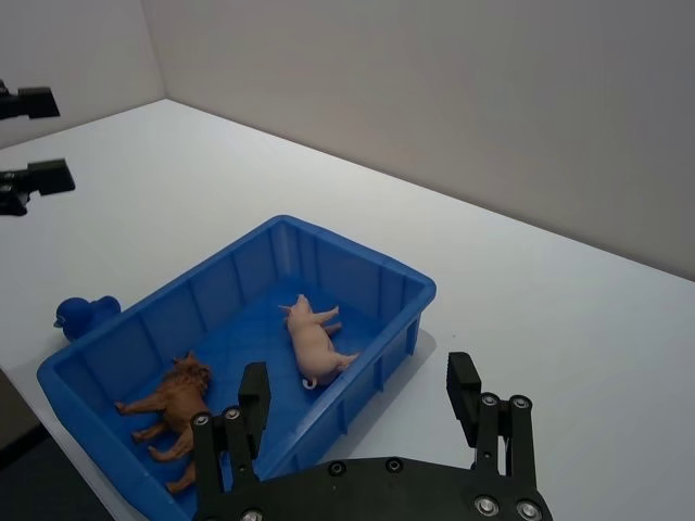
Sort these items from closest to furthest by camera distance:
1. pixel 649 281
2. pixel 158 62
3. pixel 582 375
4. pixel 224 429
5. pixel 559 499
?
pixel 224 429 → pixel 559 499 → pixel 582 375 → pixel 649 281 → pixel 158 62

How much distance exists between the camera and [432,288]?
338 mm

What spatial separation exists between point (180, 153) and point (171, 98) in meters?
0.30

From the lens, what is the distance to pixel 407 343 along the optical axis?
14.22 inches

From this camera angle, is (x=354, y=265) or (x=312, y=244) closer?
(x=354, y=265)

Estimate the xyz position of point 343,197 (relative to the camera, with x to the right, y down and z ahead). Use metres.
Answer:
(-0.003, -0.087, 0.583)

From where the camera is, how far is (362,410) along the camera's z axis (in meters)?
0.34

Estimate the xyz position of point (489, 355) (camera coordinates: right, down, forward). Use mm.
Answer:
(126, 83, 374)

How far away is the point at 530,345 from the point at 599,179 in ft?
0.68

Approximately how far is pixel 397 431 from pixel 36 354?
338mm

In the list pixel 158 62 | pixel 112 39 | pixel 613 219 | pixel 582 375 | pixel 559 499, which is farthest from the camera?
pixel 158 62

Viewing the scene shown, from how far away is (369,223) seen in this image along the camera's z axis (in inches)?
21.08

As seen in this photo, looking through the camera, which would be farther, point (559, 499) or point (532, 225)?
point (532, 225)

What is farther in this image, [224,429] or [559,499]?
[559,499]

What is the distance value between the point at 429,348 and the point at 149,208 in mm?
419

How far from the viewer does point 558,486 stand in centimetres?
28.7

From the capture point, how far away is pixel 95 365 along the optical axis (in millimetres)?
312

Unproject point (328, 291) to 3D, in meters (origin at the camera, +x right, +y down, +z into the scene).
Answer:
(-0.017, 0.030, 0.429)

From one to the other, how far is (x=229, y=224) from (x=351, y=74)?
267 mm

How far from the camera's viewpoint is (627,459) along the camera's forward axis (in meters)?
0.30

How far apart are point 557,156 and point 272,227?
1.053ft

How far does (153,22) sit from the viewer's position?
2.680 ft

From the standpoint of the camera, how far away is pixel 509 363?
0.37 meters
